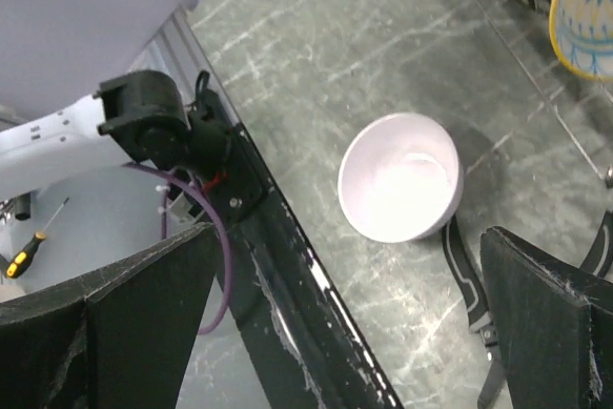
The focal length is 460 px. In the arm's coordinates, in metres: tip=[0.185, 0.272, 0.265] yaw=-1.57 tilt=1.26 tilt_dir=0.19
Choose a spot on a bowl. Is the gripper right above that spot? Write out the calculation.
Bowl: pixel (400, 181)
Spot straight below the gripper: (526, 294)
Gap right in the picture ~ -0.102 m
Gap up in the picture ~ 0.108 m
Picture right, in the arm's axes = (cos(yaw), sin(yaw)) = (cos(-1.57), sin(-1.57)) = (0.001, -1.000)
Picture up, in the arm's axes = (-sin(yaw), cos(yaw)) = (1.000, 0.001)
Move = gap right * picture right + gap up * picture up = -0.102 * (0.001, -1.000) + 0.108 * (1.000, 0.001) = (0.108, 0.102) m
Target = tip + move = (0.185, 0.272) + (0.108, 0.102) = (0.293, 0.374) m
Distance to move = sqrt(0.108**2 + 0.102**2) = 0.149 m
Lined up (within 0.02 m)? 0.149 >= 0.02, so no
